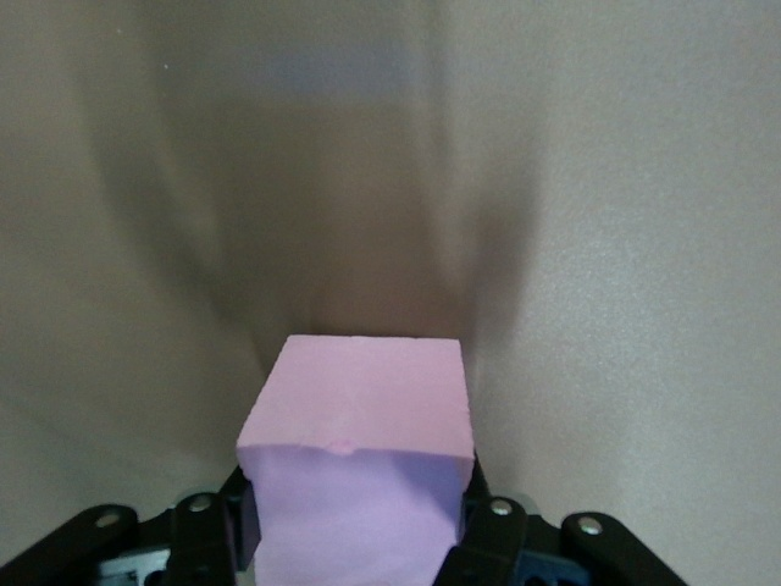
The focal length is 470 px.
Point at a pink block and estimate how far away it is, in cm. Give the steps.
Pixel: (356, 446)
Edges: (239, 460), (472, 460)
Size in pixels = 472 - 239 = 233 px
True size ≈ 6.0 cm
Depth = focal length * true size / size in pixels = 470 * 6.0 / 233 = 12.1 cm
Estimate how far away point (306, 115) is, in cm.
14.4
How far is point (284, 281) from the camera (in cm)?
16.8
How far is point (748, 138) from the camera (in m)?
0.127
